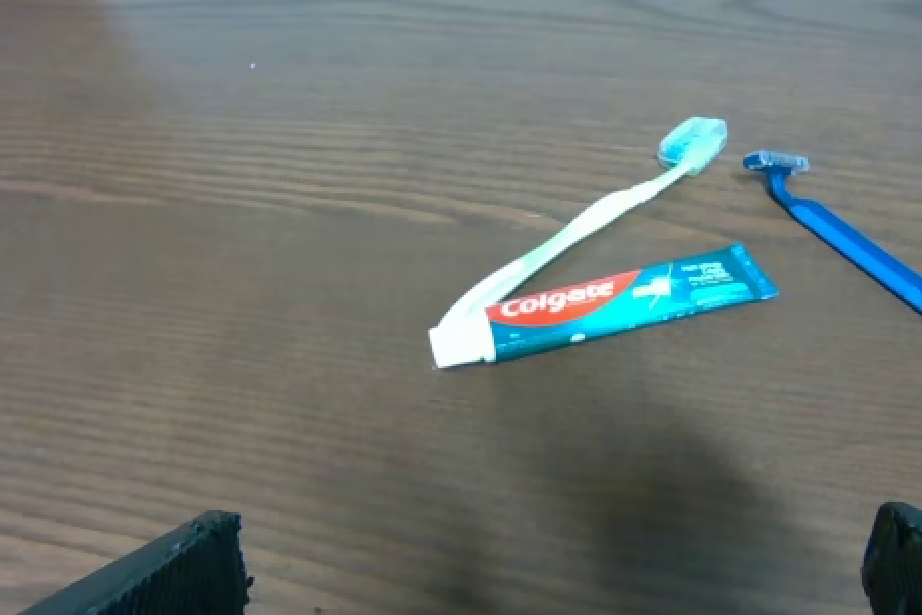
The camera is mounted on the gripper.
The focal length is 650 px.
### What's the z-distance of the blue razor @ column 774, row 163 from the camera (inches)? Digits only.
12.7

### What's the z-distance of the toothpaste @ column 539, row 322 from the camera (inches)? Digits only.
10.3

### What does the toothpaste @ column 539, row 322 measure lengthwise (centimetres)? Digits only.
14.4

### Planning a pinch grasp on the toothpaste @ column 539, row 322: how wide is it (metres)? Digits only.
0.023

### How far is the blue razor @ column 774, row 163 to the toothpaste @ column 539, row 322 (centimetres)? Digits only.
15.4

